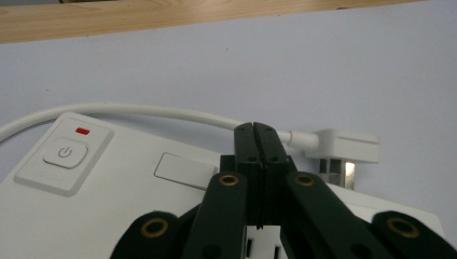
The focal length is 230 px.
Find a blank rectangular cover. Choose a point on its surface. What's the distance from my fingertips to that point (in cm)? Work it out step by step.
Where the fingertips would meet: at (248, 145), depth ~ 11.4 cm
Blank rectangular cover: at (182, 171), depth ~ 11.7 cm
Ahead = object depth - fingertip depth = 11.7 - 11.4 = 0.3 cm
Right of the fingertips ~ -3.3 cm
Down from the fingertips ~ 1.3 cm
Total distance = sqrt(ahead**2 + right**2 + down**2) = sqrt(0.3**2 + (-3.3)**2 + 1.3**2) = 3.6 cm
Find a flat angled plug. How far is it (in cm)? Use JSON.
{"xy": [345, 147], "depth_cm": 13.2}
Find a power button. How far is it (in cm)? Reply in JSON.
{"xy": [64, 152], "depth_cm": 11.2}
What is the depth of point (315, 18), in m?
0.280
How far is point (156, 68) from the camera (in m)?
0.194
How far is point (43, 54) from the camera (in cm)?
18.4
